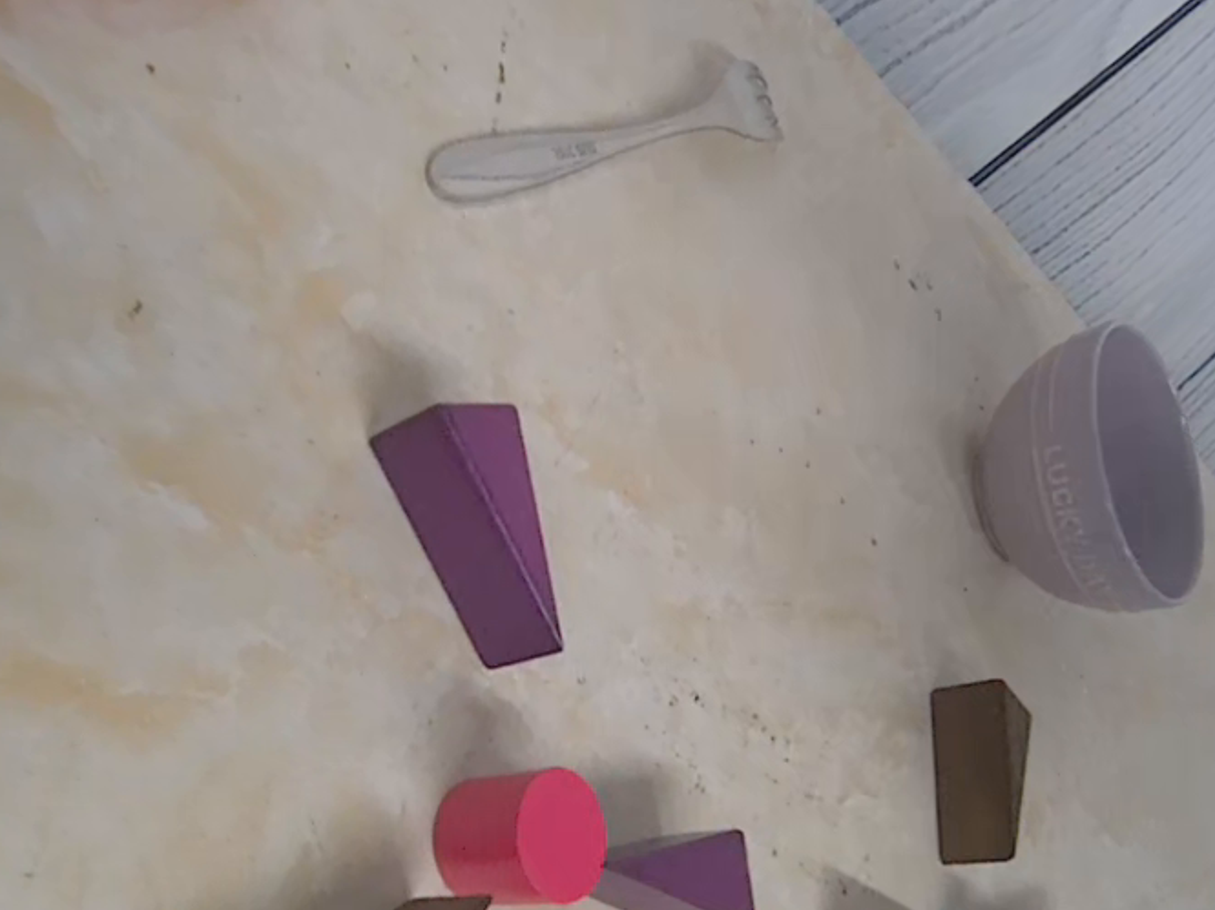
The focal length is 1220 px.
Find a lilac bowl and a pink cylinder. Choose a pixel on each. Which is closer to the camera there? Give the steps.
Lilac bowl: at (1090, 496), depth ~ 47.5 cm
Pink cylinder: at (519, 839), depth ~ 27.9 cm
Compare the depths: 27.9 < 47.5
Closer: pink cylinder
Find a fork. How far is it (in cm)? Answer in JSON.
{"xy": [506, 163], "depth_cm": 35.5}
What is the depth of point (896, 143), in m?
0.541
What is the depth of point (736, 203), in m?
0.441
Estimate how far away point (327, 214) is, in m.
0.309
